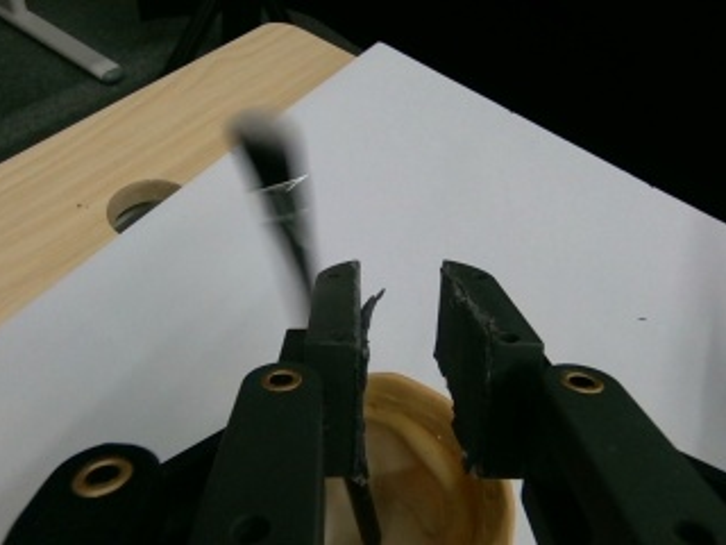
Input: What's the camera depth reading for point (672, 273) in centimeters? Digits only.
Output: 33.0
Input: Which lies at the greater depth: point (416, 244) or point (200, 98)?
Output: point (200, 98)
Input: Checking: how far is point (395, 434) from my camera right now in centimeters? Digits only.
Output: 15.6
